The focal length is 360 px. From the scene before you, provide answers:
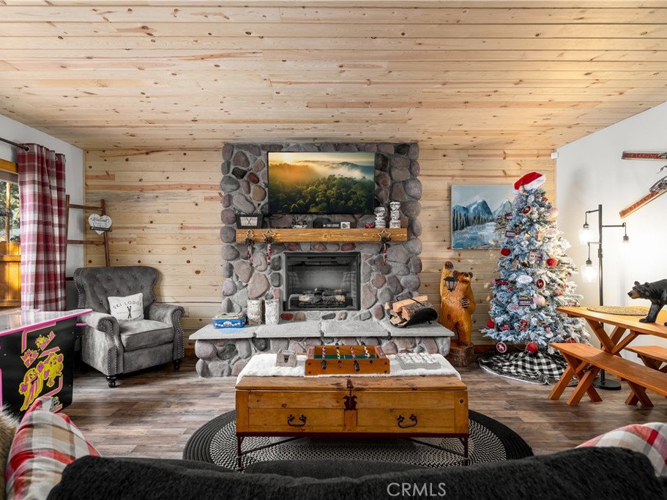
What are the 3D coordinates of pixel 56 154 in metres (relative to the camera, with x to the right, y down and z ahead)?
(-2.91, -1.01, 3.67)

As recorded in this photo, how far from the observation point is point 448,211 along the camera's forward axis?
14.7 feet

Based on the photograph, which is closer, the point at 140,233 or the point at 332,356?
the point at 332,356

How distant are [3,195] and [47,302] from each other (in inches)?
41.9

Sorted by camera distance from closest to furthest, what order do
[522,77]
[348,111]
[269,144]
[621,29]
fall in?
[621,29]
[522,77]
[348,111]
[269,144]

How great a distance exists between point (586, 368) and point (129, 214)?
4966 millimetres

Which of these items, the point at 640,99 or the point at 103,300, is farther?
the point at 103,300

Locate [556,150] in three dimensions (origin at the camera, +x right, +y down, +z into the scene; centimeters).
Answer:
(272, -122, 448)

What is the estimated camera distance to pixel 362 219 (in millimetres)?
4251

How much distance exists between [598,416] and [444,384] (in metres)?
1.53

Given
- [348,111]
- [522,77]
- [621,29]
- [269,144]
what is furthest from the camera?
[269,144]

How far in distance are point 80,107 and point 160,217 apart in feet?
4.96

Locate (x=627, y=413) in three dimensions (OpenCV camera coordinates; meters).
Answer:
(2.20, 1.23, 2.76)

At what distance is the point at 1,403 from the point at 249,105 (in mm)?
2724

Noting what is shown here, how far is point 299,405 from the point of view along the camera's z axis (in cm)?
206

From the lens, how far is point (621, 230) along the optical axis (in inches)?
143

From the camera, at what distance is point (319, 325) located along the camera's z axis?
3864mm

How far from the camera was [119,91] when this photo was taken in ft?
8.98

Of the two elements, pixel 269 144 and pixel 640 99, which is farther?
pixel 269 144

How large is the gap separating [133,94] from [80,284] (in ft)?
7.00

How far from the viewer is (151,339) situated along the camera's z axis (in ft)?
11.4

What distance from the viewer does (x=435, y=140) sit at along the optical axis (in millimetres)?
4127

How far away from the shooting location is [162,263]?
429 cm
